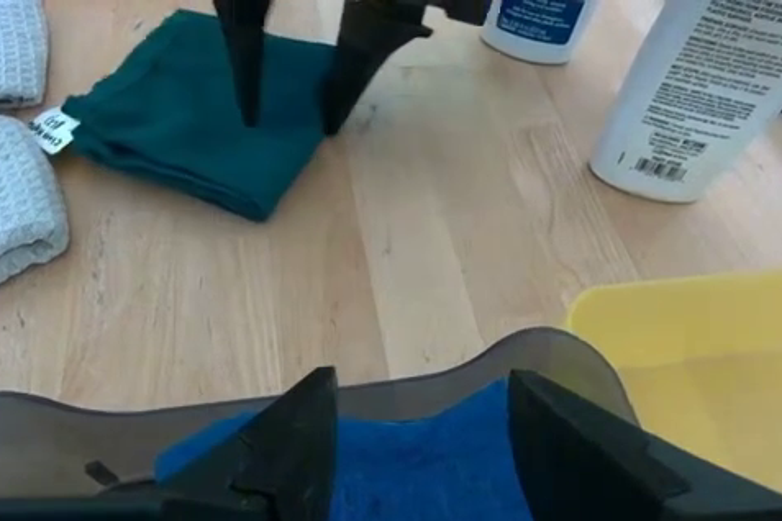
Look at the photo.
how far left right up down to get on the green cloth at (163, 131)
(in meters) Answer in a sentence.
The offset is 0.120 metres left and 0.041 metres up.
Sideways distance, fingertips to the yellow tray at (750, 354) in meters? Tell me briefly.
Close to 0.174 metres right.
